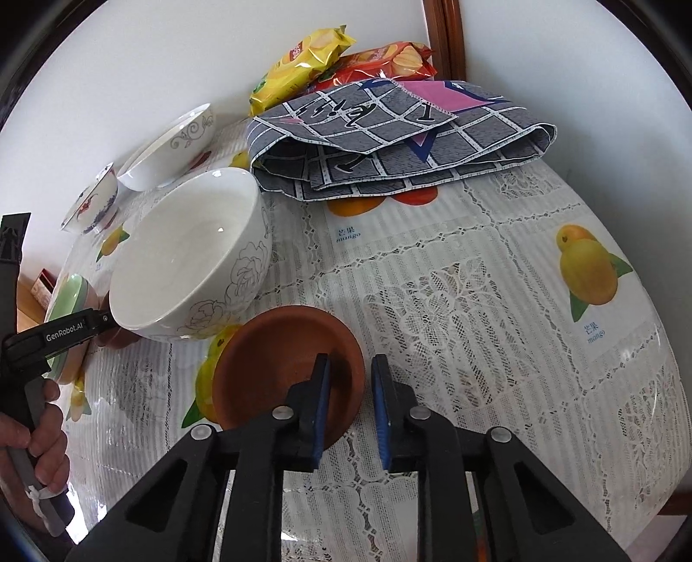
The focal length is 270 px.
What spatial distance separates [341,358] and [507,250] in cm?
12.2

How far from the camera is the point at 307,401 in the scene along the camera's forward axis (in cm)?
8.6

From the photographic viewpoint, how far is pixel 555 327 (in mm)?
116

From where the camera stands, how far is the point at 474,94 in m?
0.19

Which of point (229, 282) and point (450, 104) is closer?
point (229, 282)

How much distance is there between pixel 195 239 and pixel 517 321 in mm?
223

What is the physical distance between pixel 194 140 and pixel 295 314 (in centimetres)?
33.9

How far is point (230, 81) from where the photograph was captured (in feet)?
1.11

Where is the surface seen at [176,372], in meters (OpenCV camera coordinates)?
(-0.122, 0.054, 0.152)

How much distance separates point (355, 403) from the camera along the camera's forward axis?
10.1 centimetres

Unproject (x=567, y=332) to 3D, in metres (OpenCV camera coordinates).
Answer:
(0.121, 0.021, 0.113)

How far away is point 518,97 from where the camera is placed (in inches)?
10.70

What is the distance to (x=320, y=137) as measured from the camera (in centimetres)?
18.7

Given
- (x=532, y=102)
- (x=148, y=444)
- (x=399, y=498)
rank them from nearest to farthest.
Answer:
(x=399, y=498) → (x=148, y=444) → (x=532, y=102)

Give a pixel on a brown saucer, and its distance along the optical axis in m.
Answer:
[277,359], 0.130 m

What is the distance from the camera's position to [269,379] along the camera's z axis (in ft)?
0.42

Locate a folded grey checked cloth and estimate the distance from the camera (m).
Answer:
(402, 138), 0.176 m

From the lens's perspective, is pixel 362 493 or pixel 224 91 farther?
pixel 224 91

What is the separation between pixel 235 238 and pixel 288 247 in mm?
73
